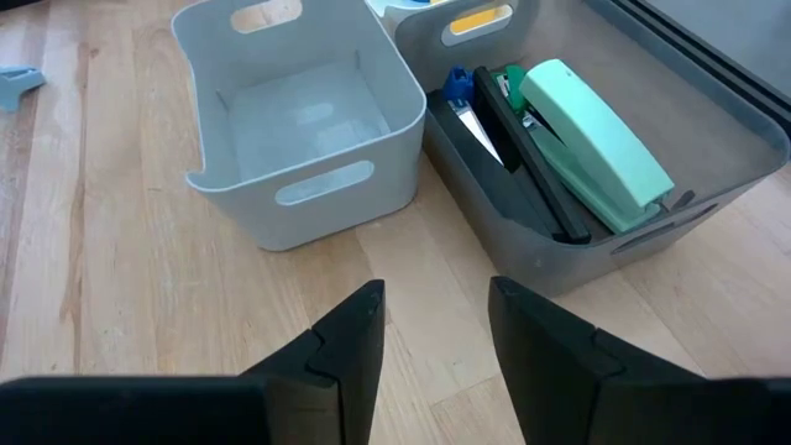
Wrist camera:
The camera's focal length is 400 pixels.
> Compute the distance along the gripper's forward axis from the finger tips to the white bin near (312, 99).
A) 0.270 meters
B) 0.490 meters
A)
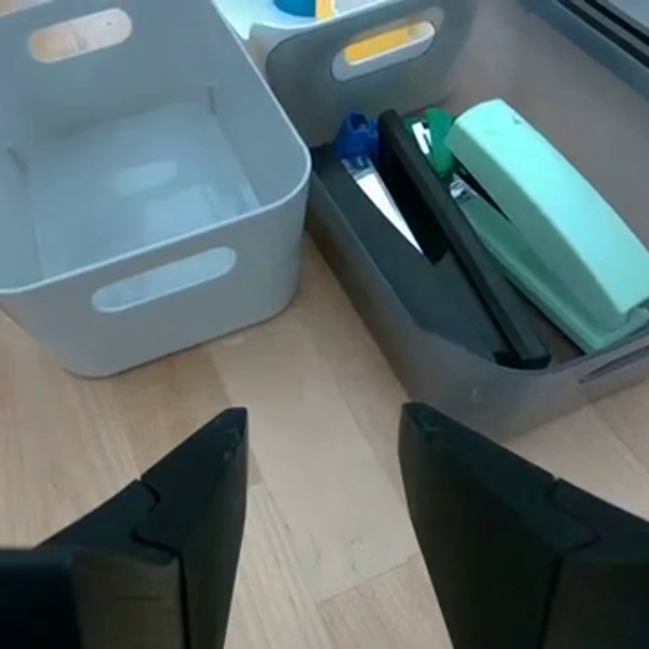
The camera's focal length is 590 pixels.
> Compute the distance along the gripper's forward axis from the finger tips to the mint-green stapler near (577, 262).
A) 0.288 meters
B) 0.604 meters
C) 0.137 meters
C)
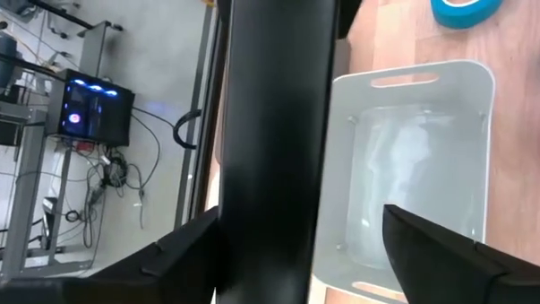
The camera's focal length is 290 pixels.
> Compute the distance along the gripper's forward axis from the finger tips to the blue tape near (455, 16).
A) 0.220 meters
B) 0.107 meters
A)
